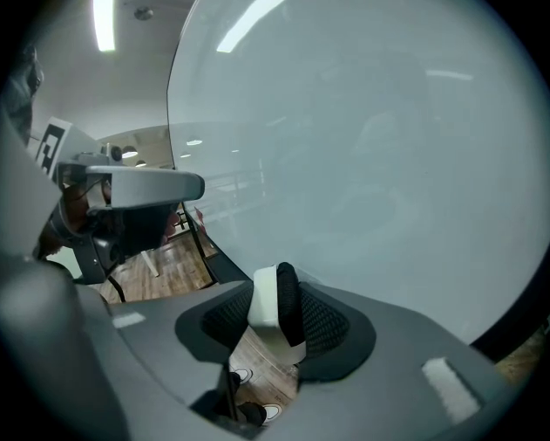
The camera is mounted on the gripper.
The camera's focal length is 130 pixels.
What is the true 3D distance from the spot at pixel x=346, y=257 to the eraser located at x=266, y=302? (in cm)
7.4 cm.

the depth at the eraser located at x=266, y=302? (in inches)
3.9 in.

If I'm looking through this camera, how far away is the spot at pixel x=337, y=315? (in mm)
62 mm.

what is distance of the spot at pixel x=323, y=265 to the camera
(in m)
0.112 m.

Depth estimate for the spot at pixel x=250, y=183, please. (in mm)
149 mm.

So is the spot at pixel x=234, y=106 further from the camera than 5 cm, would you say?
Yes.

